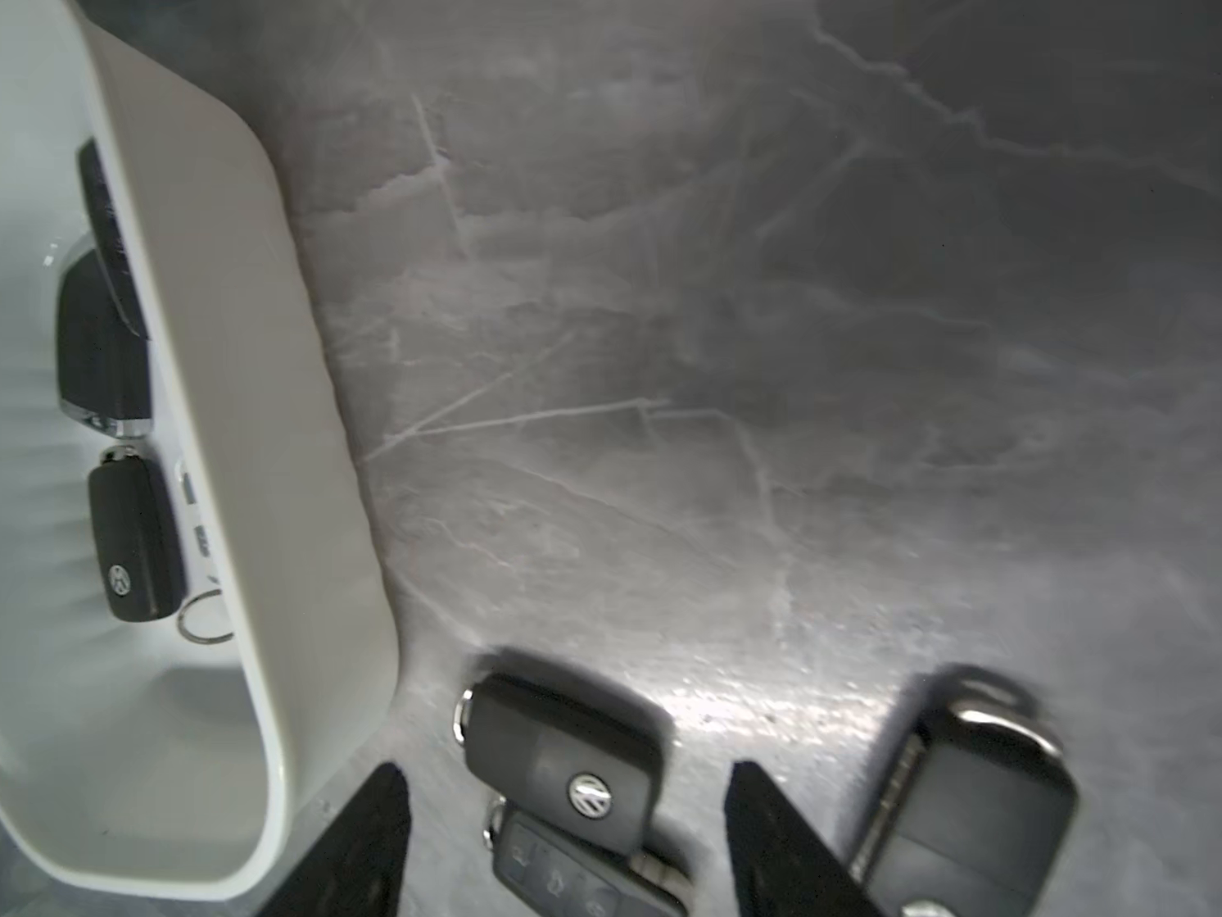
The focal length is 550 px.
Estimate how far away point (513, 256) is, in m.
0.164
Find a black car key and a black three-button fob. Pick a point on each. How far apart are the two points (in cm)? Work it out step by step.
Black car key: at (572, 766), depth ~ 16.3 cm
Black three-button fob: at (583, 889), depth ~ 16.7 cm
Gap in the image plane ~ 3.7 cm
Depth gap = 16.7 - 16.3 = 0.4 cm
Distance = sqrt(gap in the image plane**2 + depth gap**2) = sqrt(3.7**2 + 0.4**2) = 3.7 cm
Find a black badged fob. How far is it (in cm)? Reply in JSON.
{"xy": [129, 506], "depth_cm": 22.2}
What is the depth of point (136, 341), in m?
0.214
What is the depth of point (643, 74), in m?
0.144
